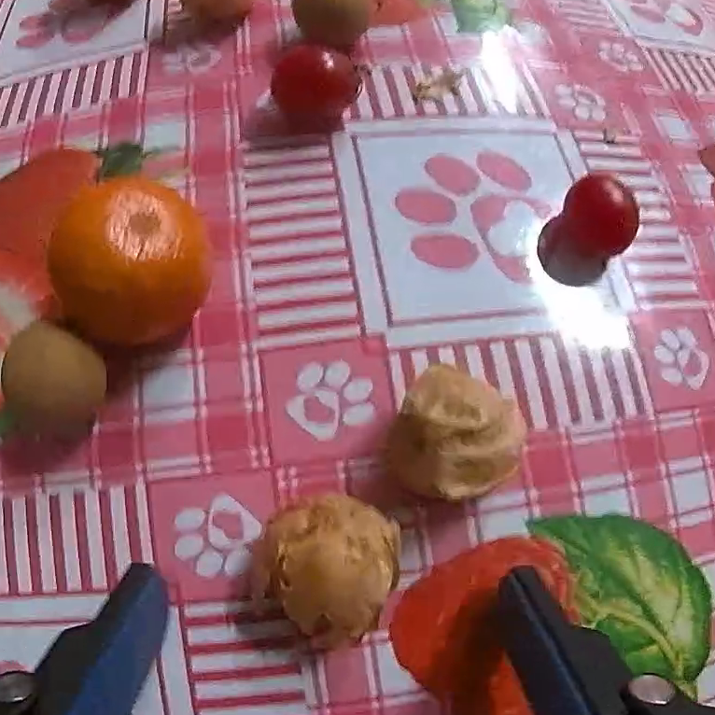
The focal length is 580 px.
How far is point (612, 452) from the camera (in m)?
0.134
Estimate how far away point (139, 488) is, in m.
0.128
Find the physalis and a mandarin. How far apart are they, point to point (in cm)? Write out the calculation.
Physalis: pixel (327, 578), depth ~ 10.3 cm
Mandarin: pixel (126, 260), depth ~ 11.0 cm
Difference in the image plane ~ 7.4 cm
Depth difference = 11.0 - 10.3 = 0.7 cm
Total distance = sqrt(difference in the image plane**2 + depth difference**2) = sqrt(7.4**2 + 0.7**2) = 7.4 cm
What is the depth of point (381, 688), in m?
0.119
